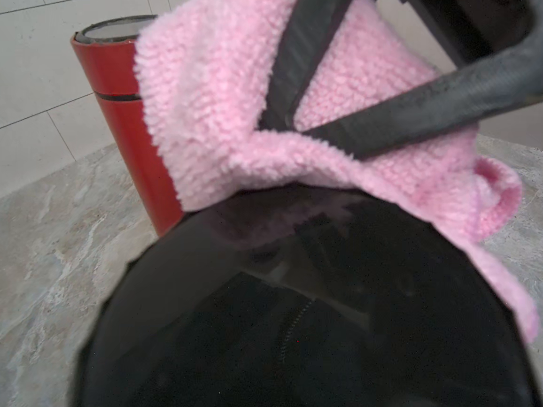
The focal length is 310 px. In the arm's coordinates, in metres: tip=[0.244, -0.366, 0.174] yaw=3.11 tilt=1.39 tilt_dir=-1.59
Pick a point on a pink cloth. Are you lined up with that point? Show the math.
Pink cloth: at (216, 86)
Spot straight below the gripper: below the image
Offset right in the image ≈ -0.015 m
Offset up in the image ≈ 0.022 m
Image right, in the arm's axes = (cos(yaw), sin(yaw)) = (cos(3.11), sin(3.11)) = (-1.000, 0.032)
Image up, in the arm's axes = (-sin(yaw), cos(yaw)) = (-0.032, -1.000)
Move = offset right · image right + offset up · image up = -0.015 · (-1.000, 0.032) + 0.022 · (-0.032, -1.000) = (0.014, -0.022) m
Target = tip + move = (0.244, -0.366) + (0.014, -0.022) = (0.258, -0.388) m
Distance to move = √(0.014² + (-0.022)²) = 0.026 m
Lined up (within 0.02 m)? 0.026 ≥ 0.02, so no
